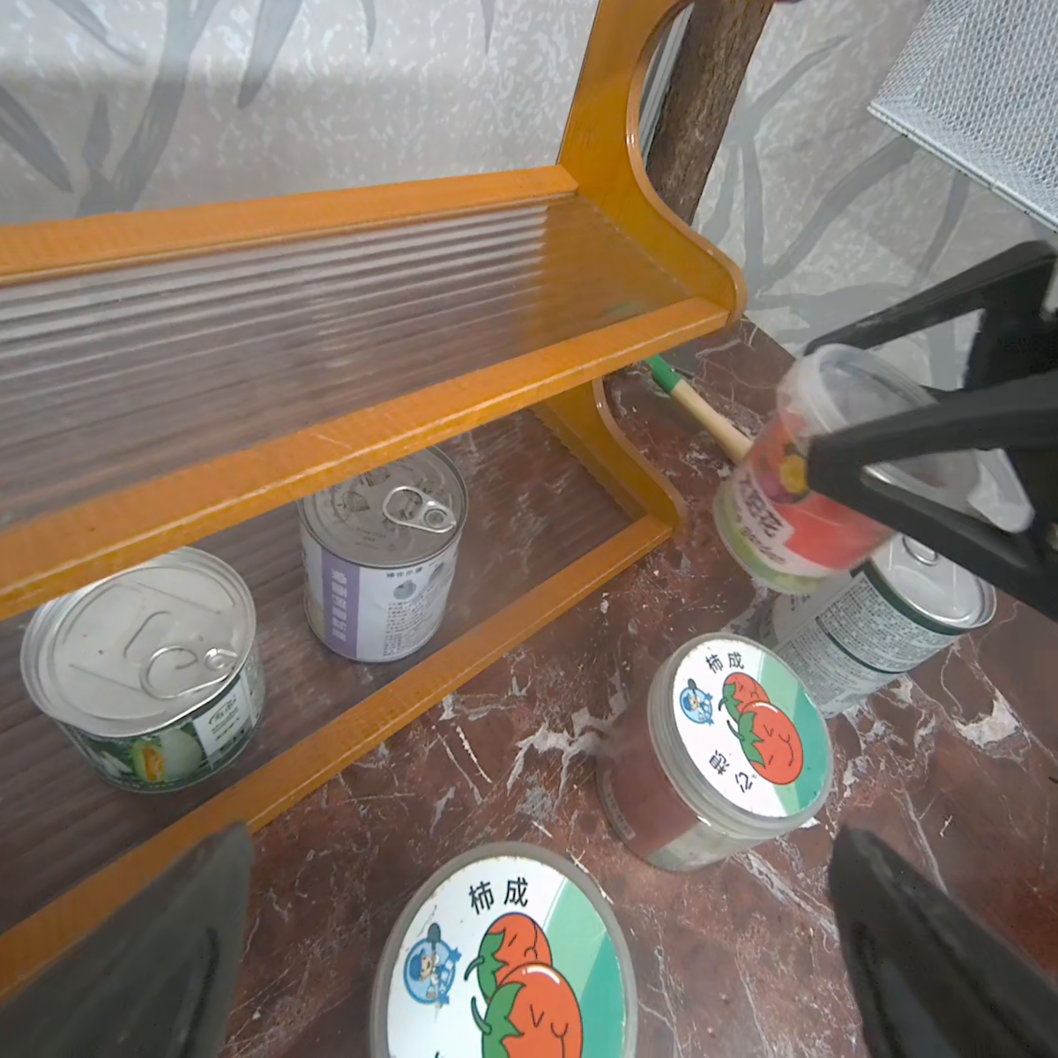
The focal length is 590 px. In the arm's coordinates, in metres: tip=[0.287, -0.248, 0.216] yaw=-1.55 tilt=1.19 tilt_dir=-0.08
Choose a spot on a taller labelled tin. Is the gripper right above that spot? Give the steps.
Taller labelled tin: at (382, 526)
Spot straight below the gripper: (433, 961)
Offset right in the picture ≈ -0.040 m
Offset up in the picture ≈ 0.144 m
Picture right, in the arm's axes = (cos(yaw), sin(yaw)) = (cos(-1.55), sin(-1.55)) = (0.021, -1.000)
Picture up, in the arm's axes = (-sin(yaw), cos(yaw)) = (1.000, 0.021)
Move = offset right × picture right + offset up × picture up = -0.040 × (0.021, -1.000) + 0.144 × (1.000, 0.021) = (0.143, 0.043) m
New position = tip + move = (0.287, -0.248) + (0.143, 0.043) = (0.430, -0.205) m
Length of the move = √(0.143² + 0.043²) = 0.149 m
Lined up (within 0.02 m)? 0.149 ≥ 0.02, so no
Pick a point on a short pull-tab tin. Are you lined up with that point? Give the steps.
Short pull-tab tin: at (435, 519)
Spot straight below the gripper: (433, 961)
Offset right in the picture ≈ -0.018 m
Offset up in the picture ≈ 0.152 m
Picture right, in the arm's axes = (cos(yaw), sin(yaw)) = (cos(-1.55), sin(-1.55)) = (0.021, -1.000)
Picture up, in the arm's axes = (-sin(yaw), cos(yaw)) = (1.000, 0.021)
Move = offset right × picture right + offset up × picture up = -0.018 × (0.021, -1.000) + 0.152 × (1.000, 0.021) = (0.152, 0.021) m
New position = tip + move = (0.287, -0.248) + (0.152, 0.021) = (0.439, -0.227) m
Length of the move = √(0.152² + 0.021²) = 0.153 m
Lined up (within 0.02 m)? 0.153 ≥ 0.02, so no
